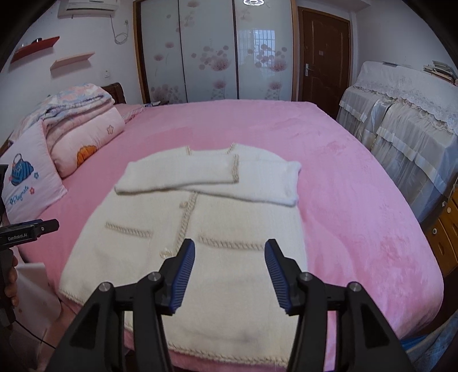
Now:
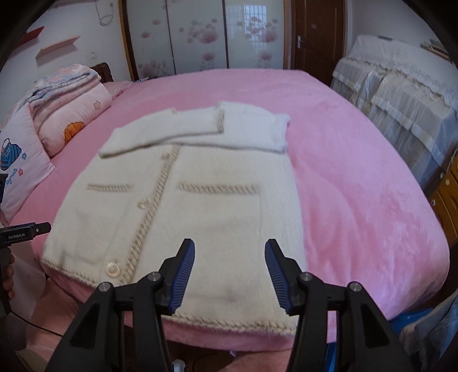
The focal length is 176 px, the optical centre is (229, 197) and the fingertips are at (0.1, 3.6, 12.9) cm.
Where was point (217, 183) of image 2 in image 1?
[234, 240]
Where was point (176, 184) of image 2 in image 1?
[196, 237]
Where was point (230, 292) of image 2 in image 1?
[245, 335]
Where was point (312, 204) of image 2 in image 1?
[318, 258]
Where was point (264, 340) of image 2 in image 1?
[270, 371]
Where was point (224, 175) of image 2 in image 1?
[240, 230]
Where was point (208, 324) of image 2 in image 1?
[226, 359]
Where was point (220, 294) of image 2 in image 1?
[237, 336]
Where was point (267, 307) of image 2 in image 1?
[275, 346]
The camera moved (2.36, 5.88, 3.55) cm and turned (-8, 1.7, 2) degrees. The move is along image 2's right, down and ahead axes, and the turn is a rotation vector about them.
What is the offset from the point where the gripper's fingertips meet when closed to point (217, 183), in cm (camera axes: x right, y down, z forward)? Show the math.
Match in image 1: (234, 240)
Lens distortion: small
Without the rotation = (234, 240) rotated by (8, -1.7, -2) degrees = (230, 215)
Shift in y = 215 − 183 = 32 px
Pixels from centre = 215 − 197 = 18 px
Depth = (focal length × move down − pixels from centre × move ahead) / shift = (176 × 5.88 − 18 × 3.55) / 32 = (1034.88 − 63.9) / 32 = 970.98 / 32 = 30.3 cm
Right of the camera = (x − centre x) × depth / focal length = (217 − 229) × 30.3 / 176 = -2.1 cm
Down from the camera = (y − centre y) × depth / focal length = (183 − 197) × 30.3 / 176 = -2.4 cm
From the fingertips = (right, down, depth) − fingertips = (-2.1, -2.4, 30.3) − (0.1, 3.6, 12.9) = (-2.2, -6.0, 17.4) cm
Between the fingers? no
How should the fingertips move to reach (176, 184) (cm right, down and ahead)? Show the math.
Match in image 1: (196, 237)
Lens distortion: too large to triangulate
Estimated depth ≈ 32.0 cm
Right of the camera ≈ -10.0 cm
Down from the camera ≈ -2.4 cm
From the fingertips = (right, down, depth) − fingertips = (-10.0, -2.4, 32.0) − (0.1, 3.6, 12.9) = (-10.1, -6.0, 19.1) cm
Between the fingers? no
